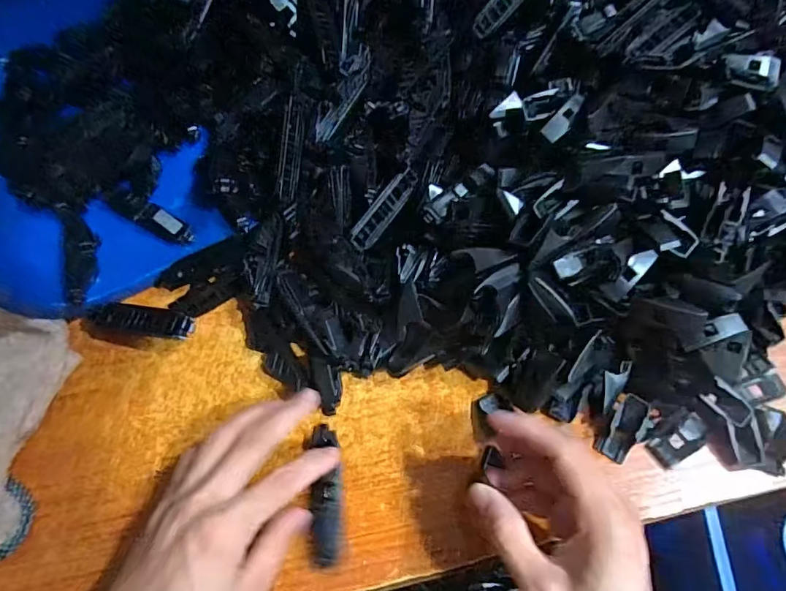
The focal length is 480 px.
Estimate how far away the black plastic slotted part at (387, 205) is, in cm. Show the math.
Opposite edges: (413, 171), (355, 247)
Real size ≈ 7.0 cm
Apparent size = sqrt((413 - 355)^2 + (247 - 171)^2) = 96 px
Depth = focal length * real size / apparent size = 480 * 7.0 / 96 = 35.0 cm
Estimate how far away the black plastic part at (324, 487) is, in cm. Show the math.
Opposite edges: (321, 424), (328, 568)
Real size ≈ 8.9 cm
Apparent size = sqrt((328 - 321)^2 + (568 - 424)^2) = 144 px
Depth = focal length * real size / apparent size = 480 * 8.9 / 144 = 29.7 cm
